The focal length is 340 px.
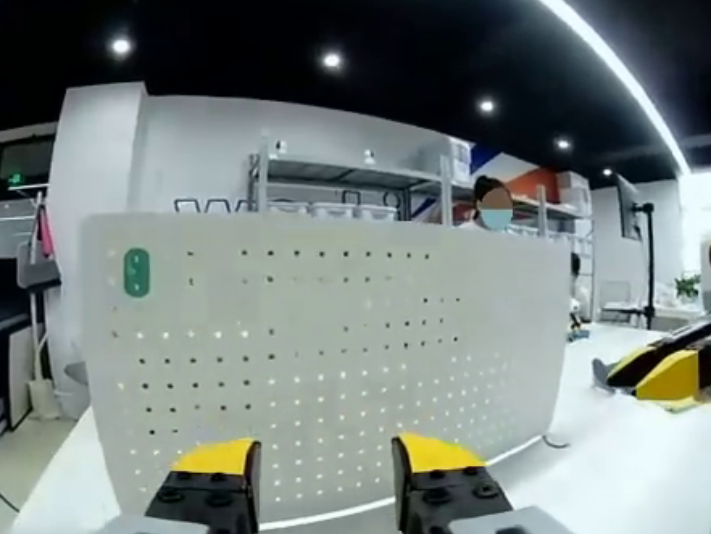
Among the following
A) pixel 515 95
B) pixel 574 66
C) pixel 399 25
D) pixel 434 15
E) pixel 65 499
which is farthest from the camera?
pixel 515 95

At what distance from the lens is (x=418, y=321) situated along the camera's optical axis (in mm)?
391

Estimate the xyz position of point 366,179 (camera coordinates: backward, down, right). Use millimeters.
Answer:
(-2799, -729, 102)

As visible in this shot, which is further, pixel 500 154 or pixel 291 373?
pixel 500 154

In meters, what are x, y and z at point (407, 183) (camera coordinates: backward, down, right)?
(-2.895, -0.729, 0.457)

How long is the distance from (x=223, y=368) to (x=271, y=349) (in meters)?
0.05

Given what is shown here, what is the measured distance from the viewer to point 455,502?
6.3cm

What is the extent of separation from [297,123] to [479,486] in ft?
10.31

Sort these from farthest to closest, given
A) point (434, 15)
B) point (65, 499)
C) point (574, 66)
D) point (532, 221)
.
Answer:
point (532, 221)
point (574, 66)
point (434, 15)
point (65, 499)

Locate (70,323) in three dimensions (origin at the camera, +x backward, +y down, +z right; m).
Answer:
(-1.768, 0.386, -2.013)

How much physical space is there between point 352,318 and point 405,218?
293.8 centimetres

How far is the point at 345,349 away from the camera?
1.159ft

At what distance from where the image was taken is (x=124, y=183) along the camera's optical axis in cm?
198.2

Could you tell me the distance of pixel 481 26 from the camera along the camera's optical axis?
2089mm

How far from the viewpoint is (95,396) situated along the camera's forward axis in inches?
9.61

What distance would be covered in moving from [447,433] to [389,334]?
18.2 cm

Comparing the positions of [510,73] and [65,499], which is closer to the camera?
[65,499]

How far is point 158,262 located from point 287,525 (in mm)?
343

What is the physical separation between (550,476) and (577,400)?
367mm

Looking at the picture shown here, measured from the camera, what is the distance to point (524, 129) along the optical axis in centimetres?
366.2

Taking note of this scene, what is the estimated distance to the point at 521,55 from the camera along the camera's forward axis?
7.754 ft

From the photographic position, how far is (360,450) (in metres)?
0.36

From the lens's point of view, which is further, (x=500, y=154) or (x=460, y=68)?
(x=500, y=154)
